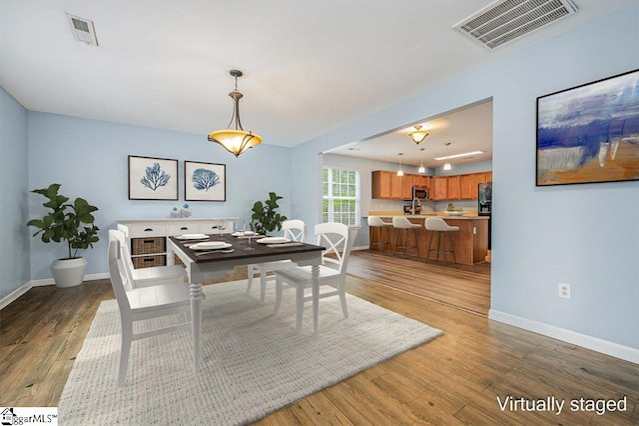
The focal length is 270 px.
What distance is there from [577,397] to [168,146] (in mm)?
5657

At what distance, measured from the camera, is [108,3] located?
1807 mm

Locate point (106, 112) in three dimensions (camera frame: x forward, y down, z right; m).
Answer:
(3.84, -1.43, -3.05)

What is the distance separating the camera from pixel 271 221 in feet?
17.3

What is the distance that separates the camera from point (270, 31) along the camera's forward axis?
2.10 m

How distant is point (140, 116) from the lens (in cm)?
401

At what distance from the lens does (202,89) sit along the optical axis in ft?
10.2

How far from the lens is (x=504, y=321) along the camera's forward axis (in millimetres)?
2473

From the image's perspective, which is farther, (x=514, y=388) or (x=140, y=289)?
(x=140, y=289)

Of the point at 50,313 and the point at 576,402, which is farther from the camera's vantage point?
the point at 50,313

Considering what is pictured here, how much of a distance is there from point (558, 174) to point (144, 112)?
16.0 ft

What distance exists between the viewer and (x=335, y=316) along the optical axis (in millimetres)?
2607

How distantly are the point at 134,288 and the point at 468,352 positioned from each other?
268cm

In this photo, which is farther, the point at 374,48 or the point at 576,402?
the point at 374,48

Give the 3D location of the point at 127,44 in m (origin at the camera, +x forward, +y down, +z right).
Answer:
(2.26, -1.41, -1.62)

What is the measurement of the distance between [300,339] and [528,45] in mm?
3109

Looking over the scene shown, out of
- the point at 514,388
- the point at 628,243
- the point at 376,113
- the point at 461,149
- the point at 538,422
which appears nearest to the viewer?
the point at 538,422

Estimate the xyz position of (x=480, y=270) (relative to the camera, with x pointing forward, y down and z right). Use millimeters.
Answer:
(4691, 1004, 2820)

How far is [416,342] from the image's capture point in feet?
6.90

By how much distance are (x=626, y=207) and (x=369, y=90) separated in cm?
246

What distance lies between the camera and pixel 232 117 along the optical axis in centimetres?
402

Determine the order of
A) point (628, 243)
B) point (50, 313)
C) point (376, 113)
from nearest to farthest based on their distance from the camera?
point (628, 243) < point (50, 313) < point (376, 113)

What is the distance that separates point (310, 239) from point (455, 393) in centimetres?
407
